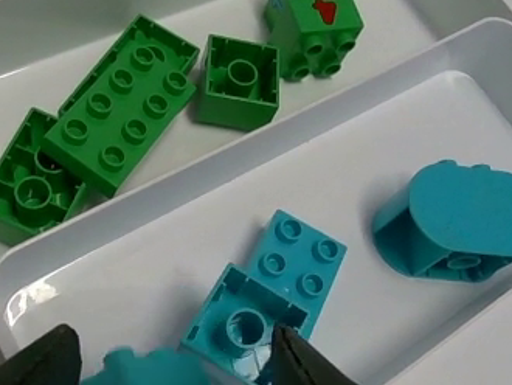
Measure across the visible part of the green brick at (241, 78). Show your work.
True size ≈ 3.7 cm
Edge pixels: (232, 126), (248, 43)
Size in pixels = √((248 - 232)² + (126 - 43)²) = 85 px
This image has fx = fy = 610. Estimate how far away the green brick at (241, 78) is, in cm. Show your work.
Depth = focal length · true size / size in pixels = 610 · 3.7 / 85 = 26.6 cm
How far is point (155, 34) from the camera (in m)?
0.267
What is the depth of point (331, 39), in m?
0.268
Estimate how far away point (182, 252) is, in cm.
24.3
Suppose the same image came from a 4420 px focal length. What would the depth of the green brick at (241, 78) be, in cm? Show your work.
Depth = focal length · true size / size in pixels = 4420 · 3.7 / 85 = 192.4 cm
